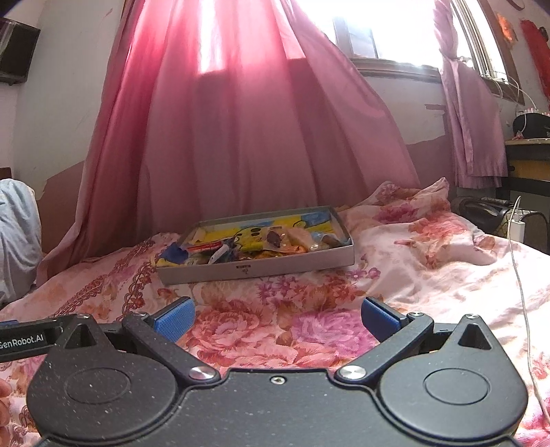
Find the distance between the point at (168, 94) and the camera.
64.8 cm

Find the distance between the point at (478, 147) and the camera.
64.1 cm

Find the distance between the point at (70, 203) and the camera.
90.2 cm

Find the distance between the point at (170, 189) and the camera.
75.8 cm

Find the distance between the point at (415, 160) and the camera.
77.8 cm

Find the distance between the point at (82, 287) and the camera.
48.5 cm

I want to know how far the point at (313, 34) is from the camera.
56.3 cm

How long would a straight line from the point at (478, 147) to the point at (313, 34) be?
65.0 cm

